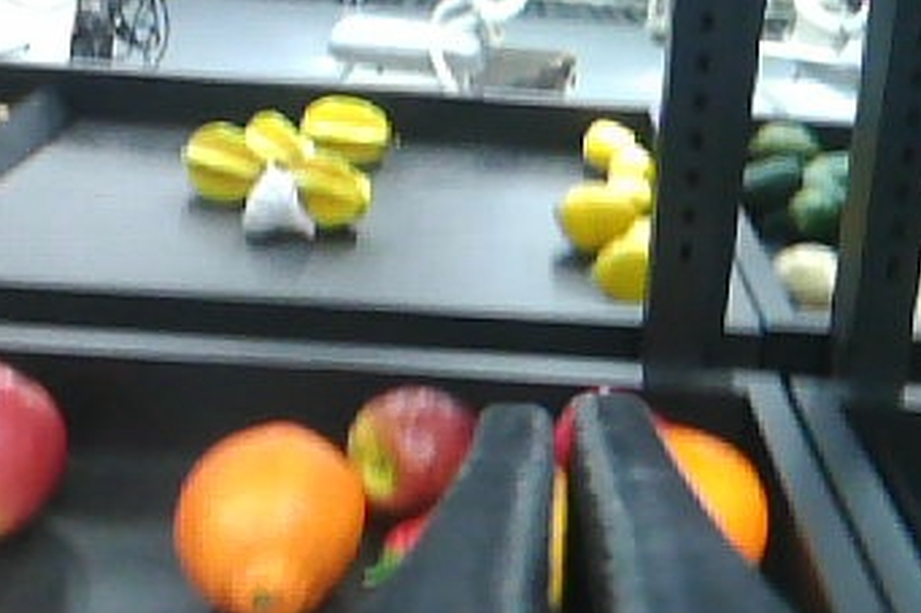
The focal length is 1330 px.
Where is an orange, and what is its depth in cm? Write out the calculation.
Position in the image: (266, 519)
Edges: (199, 592), (342, 449)
Size in the image = √((342 - 199)² + (592 - 449)²) = 202 px
Actual size ≈ 9.7 cm
Depth = focal length × actual size / size in the image = 1330 × 9.7 / 202 = 63.9 cm
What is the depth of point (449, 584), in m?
0.083
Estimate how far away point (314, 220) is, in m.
1.275
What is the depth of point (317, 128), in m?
1.481
